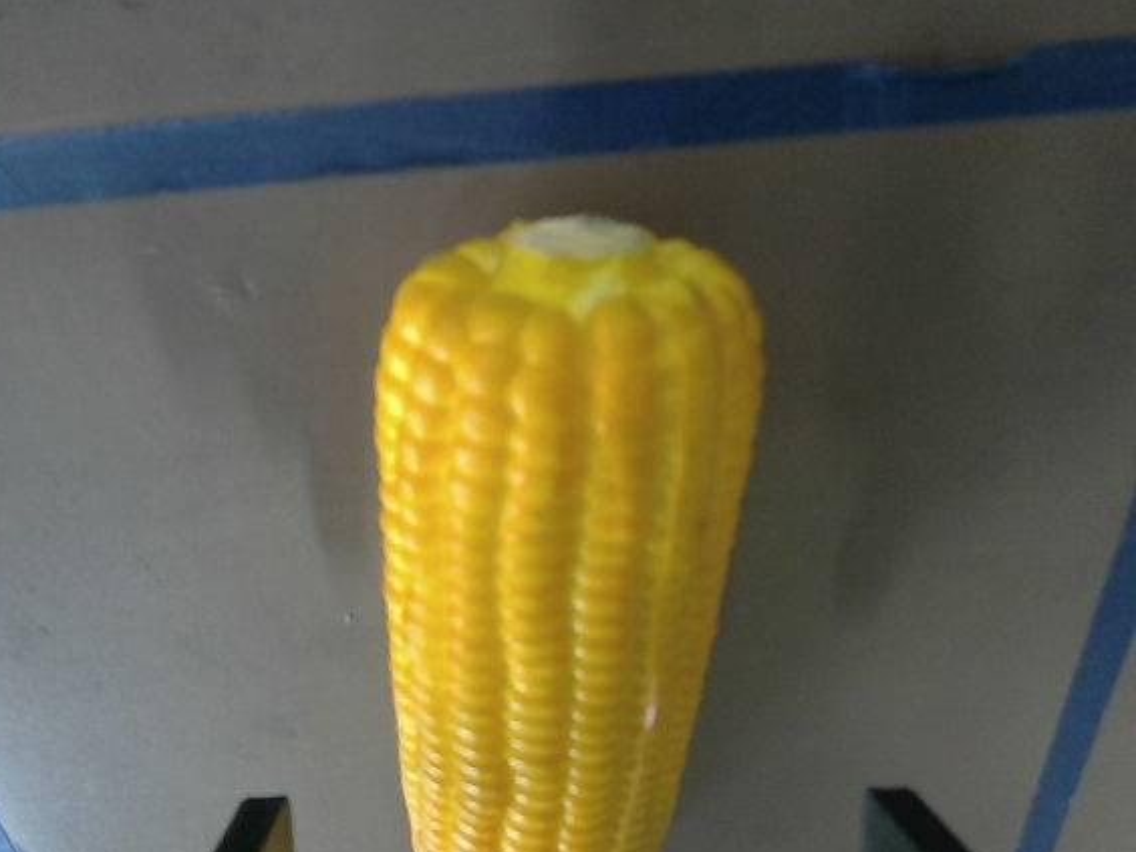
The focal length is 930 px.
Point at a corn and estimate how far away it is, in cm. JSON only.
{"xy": [569, 375], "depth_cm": 10.4}
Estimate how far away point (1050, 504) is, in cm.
16.1
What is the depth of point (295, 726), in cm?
18.3
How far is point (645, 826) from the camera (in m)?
0.15
